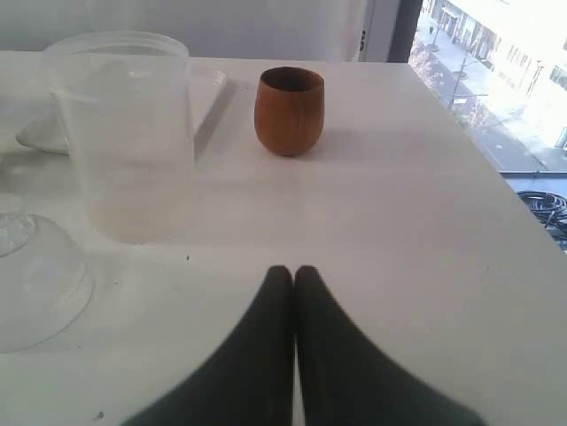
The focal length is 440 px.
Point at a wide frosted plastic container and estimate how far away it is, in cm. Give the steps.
Pixel: (119, 83)
Opposite edges: (67, 140), (192, 133)
Span in pixels = √((192 − 67)² + (140 − 133)²) = 125 px
True span ≈ 8.8 cm
Distance from the camera = focal length × true span ÷ span in pixels = 440 × 8.8 ÷ 125 = 31.0 cm
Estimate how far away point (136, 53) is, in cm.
34.0
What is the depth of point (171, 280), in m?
0.329
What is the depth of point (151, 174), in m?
0.328
